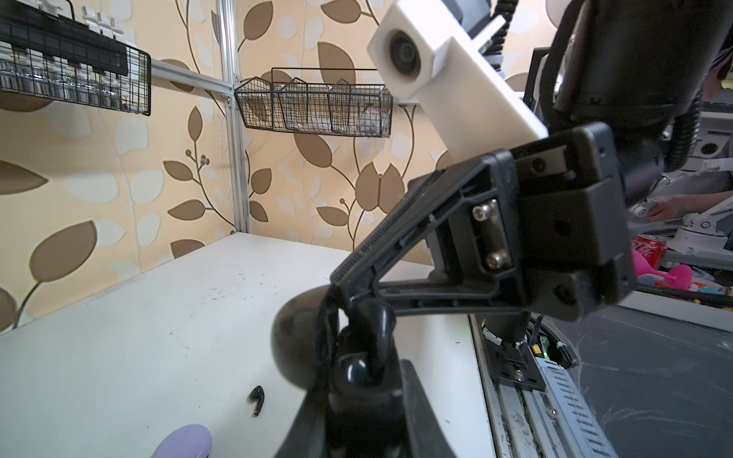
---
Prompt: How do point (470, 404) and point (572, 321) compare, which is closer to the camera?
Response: Of the two, point (470, 404) and point (572, 321), the one nearest the camera is point (572, 321).

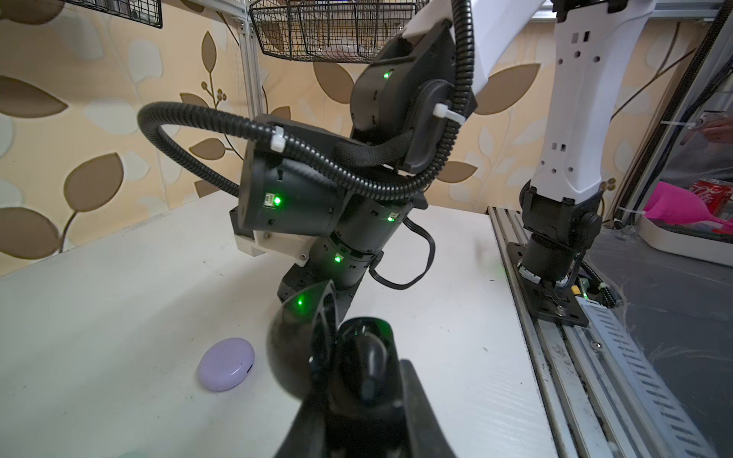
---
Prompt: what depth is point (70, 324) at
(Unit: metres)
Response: The depth of point (70, 324) is 0.300 m.

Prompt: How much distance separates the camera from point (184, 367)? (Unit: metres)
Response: Point (184, 367) is at a depth of 0.262 m.

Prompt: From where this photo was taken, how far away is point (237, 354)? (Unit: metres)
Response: Point (237, 354) sits 0.258 m from the camera.

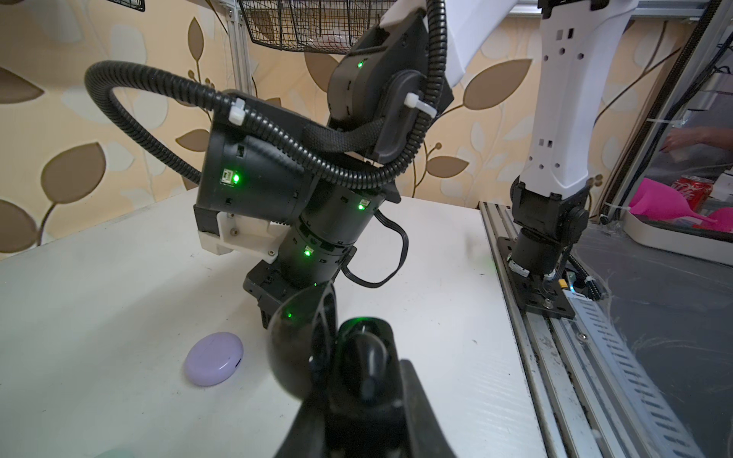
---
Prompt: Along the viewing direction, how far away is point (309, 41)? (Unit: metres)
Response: Relative to the camera, point (309, 41) sits at a depth of 0.614 m.

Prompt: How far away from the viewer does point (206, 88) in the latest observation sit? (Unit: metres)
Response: The depth of point (206, 88) in the latest observation is 0.126 m.

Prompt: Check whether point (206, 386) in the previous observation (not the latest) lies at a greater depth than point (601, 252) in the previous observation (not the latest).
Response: No.

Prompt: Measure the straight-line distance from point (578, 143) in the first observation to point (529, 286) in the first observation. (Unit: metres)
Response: Straight-line distance, point (578, 143) in the first observation to point (529, 286) in the first observation: 0.055 m.

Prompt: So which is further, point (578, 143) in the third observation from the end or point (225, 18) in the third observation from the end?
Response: Looking at point (578, 143) in the third observation from the end and point (225, 18) in the third observation from the end, the one further back is point (225, 18) in the third observation from the end.

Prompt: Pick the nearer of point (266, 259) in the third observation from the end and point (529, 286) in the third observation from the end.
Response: Between point (529, 286) in the third observation from the end and point (266, 259) in the third observation from the end, the nearer to the camera turns out to be point (529, 286) in the third observation from the end.

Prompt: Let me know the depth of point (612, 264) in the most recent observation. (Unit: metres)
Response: Point (612, 264) in the most recent observation sits 0.474 m from the camera.

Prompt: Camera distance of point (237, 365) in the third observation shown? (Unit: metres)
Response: Point (237, 365) in the third observation shown is at a depth of 0.251 m.

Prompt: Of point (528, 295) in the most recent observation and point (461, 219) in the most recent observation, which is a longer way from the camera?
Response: Out of point (528, 295) in the most recent observation and point (461, 219) in the most recent observation, the one further from the camera is point (461, 219) in the most recent observation.

